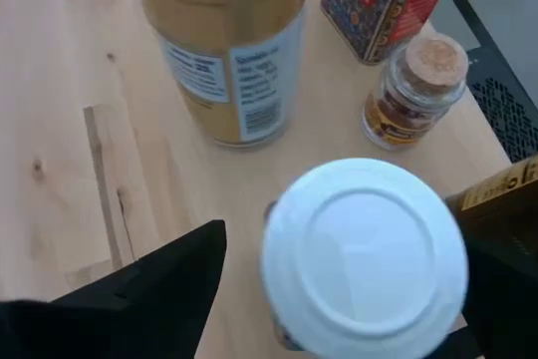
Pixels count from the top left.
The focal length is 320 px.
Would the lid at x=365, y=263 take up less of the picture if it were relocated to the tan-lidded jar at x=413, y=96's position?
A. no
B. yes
B.
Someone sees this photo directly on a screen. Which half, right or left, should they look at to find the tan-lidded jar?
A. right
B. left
A.
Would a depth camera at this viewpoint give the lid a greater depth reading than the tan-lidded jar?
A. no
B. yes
A.
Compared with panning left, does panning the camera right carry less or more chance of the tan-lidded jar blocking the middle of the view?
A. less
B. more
B.
